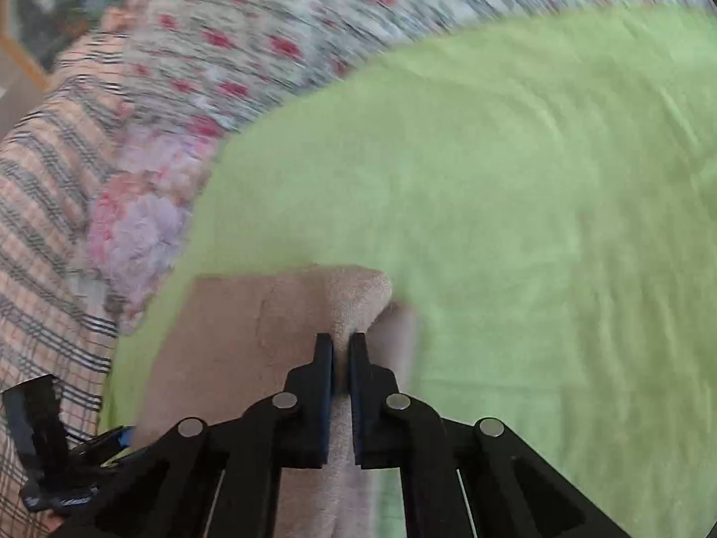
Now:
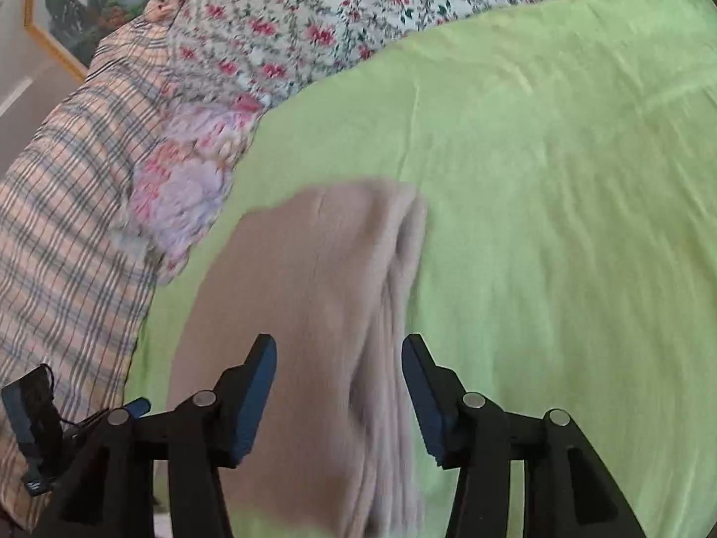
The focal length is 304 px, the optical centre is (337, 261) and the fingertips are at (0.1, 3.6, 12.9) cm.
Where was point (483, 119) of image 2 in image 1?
[494, 168]
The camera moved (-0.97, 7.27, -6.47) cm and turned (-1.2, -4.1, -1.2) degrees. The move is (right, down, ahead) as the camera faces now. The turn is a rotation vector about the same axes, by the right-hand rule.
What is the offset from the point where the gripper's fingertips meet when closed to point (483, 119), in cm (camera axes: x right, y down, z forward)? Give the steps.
In image 1: (494, 168)
Lens distortion: too large to triangulate
Depth by eye ≈ 25.6 cm
Right of the camera ≈ 14.6 cm
Down from the camera ≈ -14.3 cm
Offset = (right, down, depth) − fingertips = (14.6, -14.3, 25.6) − (0.1, 3.6, 12.9) = (14.5, -17.9, 12.7) cm
Between the fingers? no
